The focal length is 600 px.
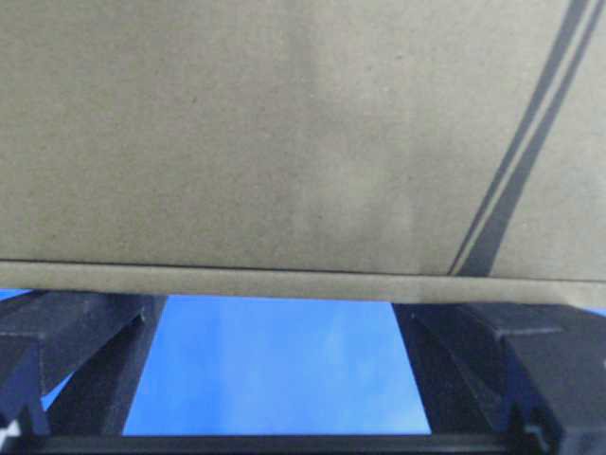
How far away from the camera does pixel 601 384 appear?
3.45 inches

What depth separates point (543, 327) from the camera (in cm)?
9.4

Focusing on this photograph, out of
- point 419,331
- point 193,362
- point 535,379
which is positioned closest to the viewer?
point 535,379

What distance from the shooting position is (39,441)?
0.301 ft

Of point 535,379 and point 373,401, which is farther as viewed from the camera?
point 373,401

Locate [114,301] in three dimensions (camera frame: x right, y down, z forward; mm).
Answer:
(-36, 16, 121)

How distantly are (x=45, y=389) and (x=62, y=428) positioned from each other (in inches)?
1.26

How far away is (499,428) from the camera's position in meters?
0.093

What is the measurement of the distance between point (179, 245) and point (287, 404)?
326 millimetres

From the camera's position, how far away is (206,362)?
39.2 centimetres

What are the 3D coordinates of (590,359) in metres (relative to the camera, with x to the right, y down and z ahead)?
(0.044, 0.020, 0.089)

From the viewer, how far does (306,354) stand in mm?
405

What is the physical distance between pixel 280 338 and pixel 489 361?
0.314 metres

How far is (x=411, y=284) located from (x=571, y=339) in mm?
25

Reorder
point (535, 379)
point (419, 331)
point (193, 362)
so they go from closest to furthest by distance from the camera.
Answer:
point (535, 379)
point (419, 331)
point (193, 362)

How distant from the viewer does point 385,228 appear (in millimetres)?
94

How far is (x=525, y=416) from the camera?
0.286ft

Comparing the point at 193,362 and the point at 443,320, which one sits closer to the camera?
the point at 443,320

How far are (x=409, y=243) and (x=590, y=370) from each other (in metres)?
0.032

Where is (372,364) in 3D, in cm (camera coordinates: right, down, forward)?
(5.5, 9.6, 40.9)

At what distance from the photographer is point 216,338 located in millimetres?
393

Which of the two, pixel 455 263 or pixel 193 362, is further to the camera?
pixel 193 362
